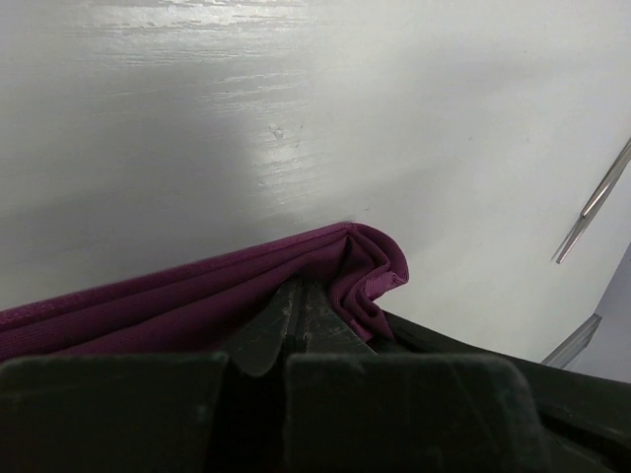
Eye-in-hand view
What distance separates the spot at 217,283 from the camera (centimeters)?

12.5

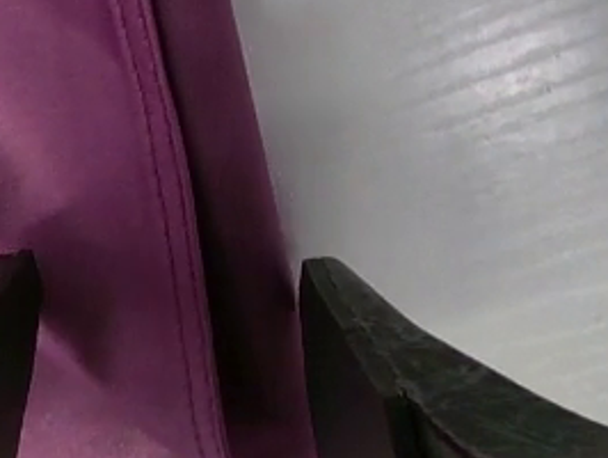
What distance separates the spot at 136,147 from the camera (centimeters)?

15.0

